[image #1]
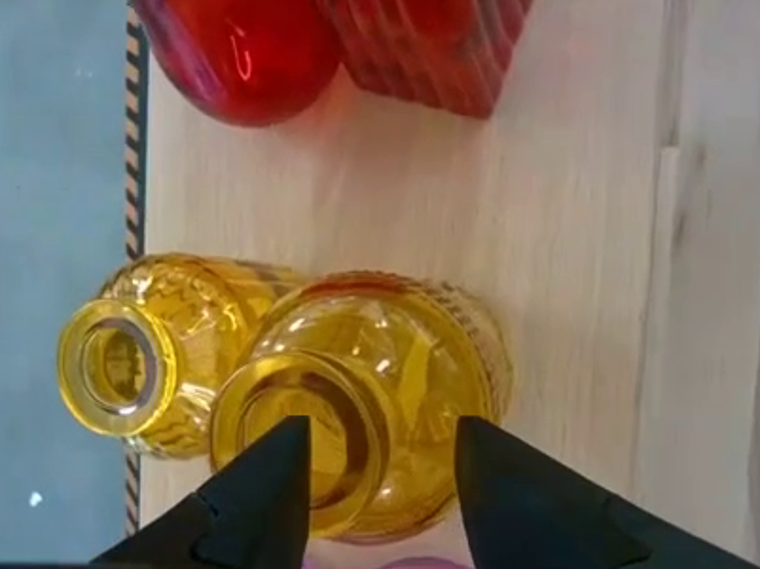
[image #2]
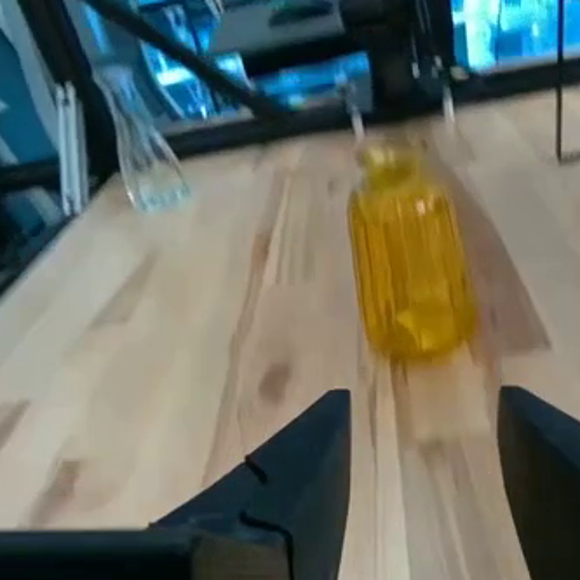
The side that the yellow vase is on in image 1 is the left.
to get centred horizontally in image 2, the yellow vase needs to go left.
